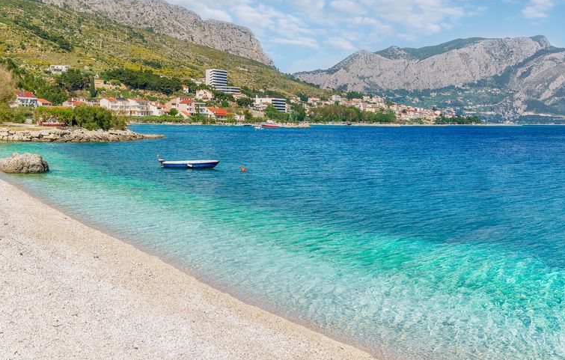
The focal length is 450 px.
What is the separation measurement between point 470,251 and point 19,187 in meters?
30.1

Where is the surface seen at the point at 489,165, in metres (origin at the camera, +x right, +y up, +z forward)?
(26.96, 1.74, 55.34)

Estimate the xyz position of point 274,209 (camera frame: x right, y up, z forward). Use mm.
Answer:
(-327, -1843, 29302)

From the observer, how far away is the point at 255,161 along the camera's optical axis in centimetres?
6081

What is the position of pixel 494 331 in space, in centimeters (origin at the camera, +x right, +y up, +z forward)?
(602, -431, 1234)

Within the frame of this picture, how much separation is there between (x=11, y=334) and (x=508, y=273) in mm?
15645

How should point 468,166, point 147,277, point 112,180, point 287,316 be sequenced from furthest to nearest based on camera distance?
point 468,166 > point 112,180 > point 147,277 > point 287,316

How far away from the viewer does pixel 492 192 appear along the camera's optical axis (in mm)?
35190

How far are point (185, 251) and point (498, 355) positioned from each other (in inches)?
530

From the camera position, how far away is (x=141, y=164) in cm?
5476

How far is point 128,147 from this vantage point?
256 ft

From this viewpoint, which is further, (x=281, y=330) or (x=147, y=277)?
(x=147, y=277)

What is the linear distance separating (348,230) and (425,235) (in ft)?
13.2

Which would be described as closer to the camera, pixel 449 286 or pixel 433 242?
pixel 449 286

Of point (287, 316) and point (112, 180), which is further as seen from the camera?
point (112, 180)

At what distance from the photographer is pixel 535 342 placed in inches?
460

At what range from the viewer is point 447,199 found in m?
32.5

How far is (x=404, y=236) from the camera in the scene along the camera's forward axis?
22.6m

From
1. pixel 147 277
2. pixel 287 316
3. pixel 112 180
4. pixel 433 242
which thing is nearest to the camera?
pixel 287 316

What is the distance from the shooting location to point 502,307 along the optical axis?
45.7 ft

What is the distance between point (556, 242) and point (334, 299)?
13.3m

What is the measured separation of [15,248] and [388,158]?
179 ft

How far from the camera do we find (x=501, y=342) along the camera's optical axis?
1178 centimetres
